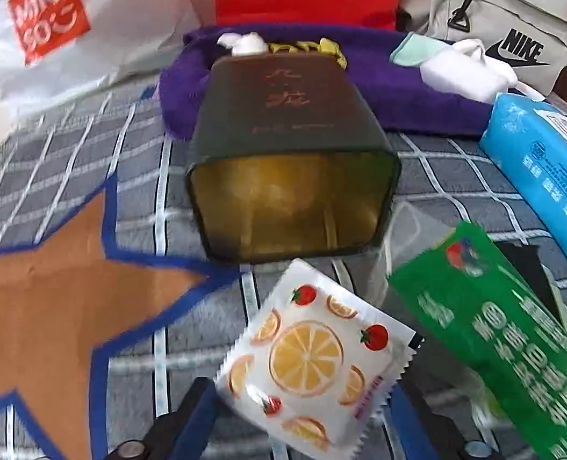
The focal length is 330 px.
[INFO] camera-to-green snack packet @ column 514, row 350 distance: 95 mm
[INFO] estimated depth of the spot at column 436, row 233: 163 mm
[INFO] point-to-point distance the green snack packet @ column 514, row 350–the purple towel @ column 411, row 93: 189 mm
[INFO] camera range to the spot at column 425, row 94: 216 mm
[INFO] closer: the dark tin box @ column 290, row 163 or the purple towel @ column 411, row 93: the dark tin box
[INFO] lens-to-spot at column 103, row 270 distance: 151 mm
